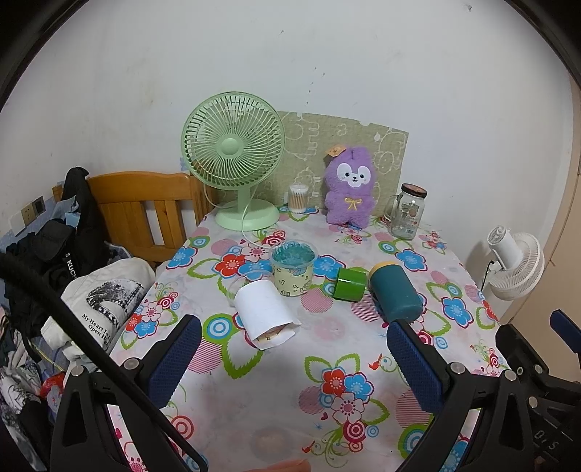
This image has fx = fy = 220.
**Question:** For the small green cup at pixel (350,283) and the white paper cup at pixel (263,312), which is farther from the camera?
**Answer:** small green cup

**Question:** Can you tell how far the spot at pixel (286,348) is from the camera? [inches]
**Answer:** 11.4

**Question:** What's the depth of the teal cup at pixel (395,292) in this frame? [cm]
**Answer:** 32.2

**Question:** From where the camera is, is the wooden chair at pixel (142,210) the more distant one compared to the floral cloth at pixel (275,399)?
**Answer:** Yes.

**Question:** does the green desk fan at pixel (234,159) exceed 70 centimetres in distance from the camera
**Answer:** No.

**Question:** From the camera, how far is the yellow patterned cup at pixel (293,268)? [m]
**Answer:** 0.329

